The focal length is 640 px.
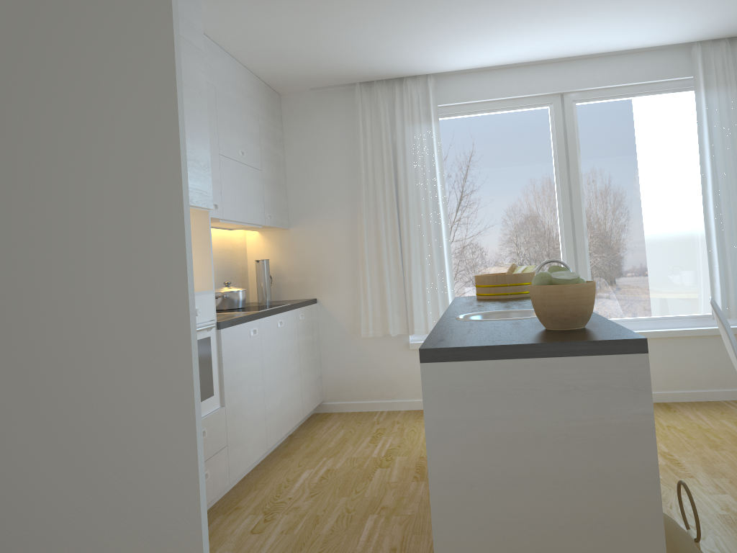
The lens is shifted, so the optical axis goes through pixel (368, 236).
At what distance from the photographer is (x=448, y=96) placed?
5.21 m

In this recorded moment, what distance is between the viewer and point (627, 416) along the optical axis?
1.67 m

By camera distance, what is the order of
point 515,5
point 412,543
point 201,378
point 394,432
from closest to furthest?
point 412,543
point 201,378
point 515,5
point 394,432

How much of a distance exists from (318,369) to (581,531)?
3699mm

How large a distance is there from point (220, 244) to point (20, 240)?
3.99 m

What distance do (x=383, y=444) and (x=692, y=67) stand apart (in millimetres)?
3631

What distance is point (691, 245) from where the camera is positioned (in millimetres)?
4937

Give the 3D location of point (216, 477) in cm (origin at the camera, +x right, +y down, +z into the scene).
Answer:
(-76, 121, 320)

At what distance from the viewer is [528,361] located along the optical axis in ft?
5.64

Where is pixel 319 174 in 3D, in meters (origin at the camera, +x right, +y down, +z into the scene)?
(-0.41, -0.52, 5.38)

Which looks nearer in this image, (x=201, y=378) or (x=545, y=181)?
(x=201, y=378)

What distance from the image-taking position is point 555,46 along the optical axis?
15.4ft

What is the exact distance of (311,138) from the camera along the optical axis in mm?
5403

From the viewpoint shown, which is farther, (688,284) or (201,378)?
(688,284)

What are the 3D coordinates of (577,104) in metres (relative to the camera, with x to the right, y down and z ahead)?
(1.68, -1.06, 5.12)

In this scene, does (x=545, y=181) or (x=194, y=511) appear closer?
(x=194, y=511)

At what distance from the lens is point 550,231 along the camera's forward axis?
16.8ft

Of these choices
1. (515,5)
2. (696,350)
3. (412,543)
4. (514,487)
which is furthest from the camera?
(696,350)

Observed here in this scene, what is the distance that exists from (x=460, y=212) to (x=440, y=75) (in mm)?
1138

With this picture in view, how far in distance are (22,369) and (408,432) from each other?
3.79 m

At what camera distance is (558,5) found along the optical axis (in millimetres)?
3914

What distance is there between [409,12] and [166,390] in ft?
11.0

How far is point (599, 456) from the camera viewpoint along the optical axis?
5.50 ft
